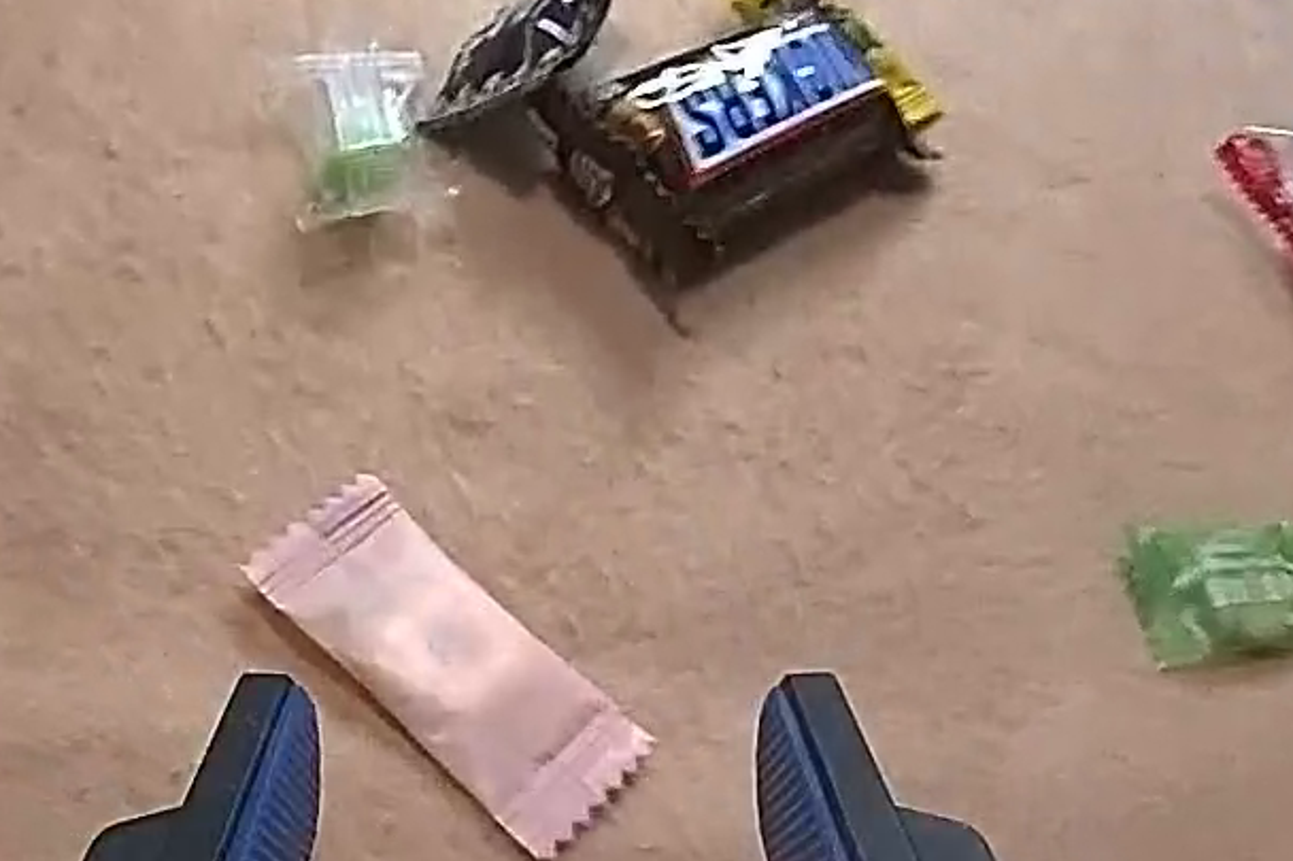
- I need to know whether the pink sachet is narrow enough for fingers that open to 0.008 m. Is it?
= no
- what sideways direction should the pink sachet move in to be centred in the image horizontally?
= right
